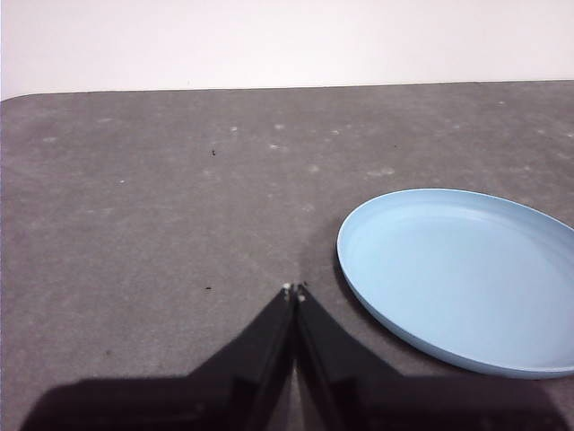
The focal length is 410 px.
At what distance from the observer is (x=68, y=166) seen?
0.462 metres

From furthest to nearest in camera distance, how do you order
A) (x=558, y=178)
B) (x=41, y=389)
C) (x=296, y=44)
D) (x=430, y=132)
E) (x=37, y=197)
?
(x=296, y=44) > (x=430, y=132) > (x=558, y=178) > (x=37, y=197) > (x=41, y=389)

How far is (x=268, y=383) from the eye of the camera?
8.4cm

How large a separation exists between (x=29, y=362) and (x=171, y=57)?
572 millimetres

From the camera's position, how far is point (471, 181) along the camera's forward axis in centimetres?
45.6

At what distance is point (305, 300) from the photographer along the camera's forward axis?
4.64 inches

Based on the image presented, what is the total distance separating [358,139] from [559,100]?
0.425 meters

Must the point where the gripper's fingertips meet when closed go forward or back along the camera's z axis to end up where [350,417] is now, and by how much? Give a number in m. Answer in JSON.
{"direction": "back", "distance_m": 0.072}

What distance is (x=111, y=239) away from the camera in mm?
348

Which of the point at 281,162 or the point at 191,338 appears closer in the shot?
the point at 191,338

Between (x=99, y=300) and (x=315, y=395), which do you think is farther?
(x=99, y=300)

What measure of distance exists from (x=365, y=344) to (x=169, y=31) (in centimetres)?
61.3

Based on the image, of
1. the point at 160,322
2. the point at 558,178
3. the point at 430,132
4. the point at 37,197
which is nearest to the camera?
the point at 160,322

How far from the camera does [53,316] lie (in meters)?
0.275

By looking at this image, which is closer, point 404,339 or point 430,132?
point 404,339

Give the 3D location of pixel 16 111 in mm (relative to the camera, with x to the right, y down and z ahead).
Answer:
(-412, -155, 608)

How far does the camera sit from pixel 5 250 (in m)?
0.333

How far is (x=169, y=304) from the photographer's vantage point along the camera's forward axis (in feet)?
0.941

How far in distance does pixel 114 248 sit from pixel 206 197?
0.106 metres

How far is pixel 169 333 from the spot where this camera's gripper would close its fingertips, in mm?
162

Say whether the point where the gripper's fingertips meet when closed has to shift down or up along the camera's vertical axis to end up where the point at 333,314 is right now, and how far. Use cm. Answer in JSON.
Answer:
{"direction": "down", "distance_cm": 4.1}

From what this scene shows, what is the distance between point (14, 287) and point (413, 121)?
0.534 meters

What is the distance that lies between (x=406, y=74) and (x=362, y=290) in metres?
0.615

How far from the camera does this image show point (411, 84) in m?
0.781

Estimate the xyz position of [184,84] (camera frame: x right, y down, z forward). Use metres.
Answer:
(-0.192, -0.230, 0.717)

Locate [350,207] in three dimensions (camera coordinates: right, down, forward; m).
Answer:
(0.056, -0.008, 0.405)

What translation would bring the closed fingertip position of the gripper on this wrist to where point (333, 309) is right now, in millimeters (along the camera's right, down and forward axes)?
(28, 39, 154)
